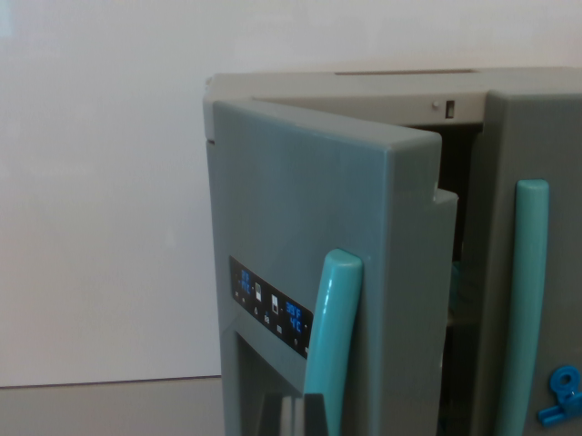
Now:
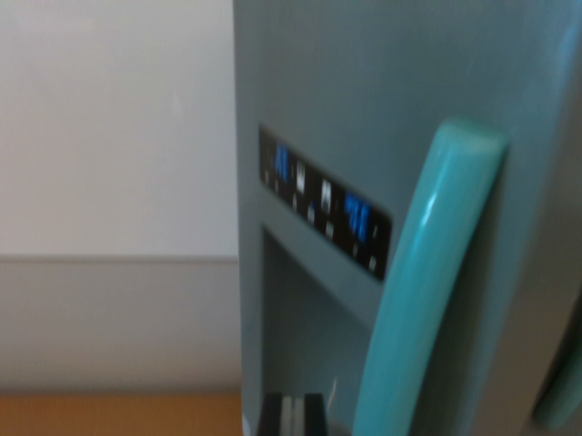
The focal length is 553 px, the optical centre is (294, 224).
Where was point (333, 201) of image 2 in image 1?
[279, 308]
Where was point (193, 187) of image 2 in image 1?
[185, 312]
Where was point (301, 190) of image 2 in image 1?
[259, 302]
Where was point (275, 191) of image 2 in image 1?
[242, 305]
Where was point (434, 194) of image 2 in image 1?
[327, 294]
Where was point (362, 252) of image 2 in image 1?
[299, 343]
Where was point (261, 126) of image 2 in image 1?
[231, 257]
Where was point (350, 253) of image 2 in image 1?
[292, 345]
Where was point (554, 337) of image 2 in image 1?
[428, 392]
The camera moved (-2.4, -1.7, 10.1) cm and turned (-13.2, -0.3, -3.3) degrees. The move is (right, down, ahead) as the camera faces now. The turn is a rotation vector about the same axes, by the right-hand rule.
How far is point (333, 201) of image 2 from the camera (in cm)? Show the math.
Match in image 1: (279, 308)
Lens distortion: small
Corrected for the turn = (279, 308) rotated by (13.2, 0.3, 3.3) degrees = (281, 179)
Parallax in x = 281 − 333 = -52 px
Pixels from centre = 281 − 294 = -13 px
Depth = (focal length × move right − pixels from centre × move ahead) / parallax = (553 × (-2.4) − (-13) × 10.1) / (-52) = (-1327.2 − (-131.3)) / (-52) = -1195.9 / (-52) = 23.0 cm
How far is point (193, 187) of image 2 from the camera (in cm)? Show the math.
Match in image 1: (185, 312)
Lens distortion: small
Corrected for the turn = (185, 312) rotated by (13.2, 0.3, 3.3) degrees = (188, 178)
Parallax in y = 178 − 187 = -9 px, too small to triangulate
Depth by eye ≈ 55.2 cm
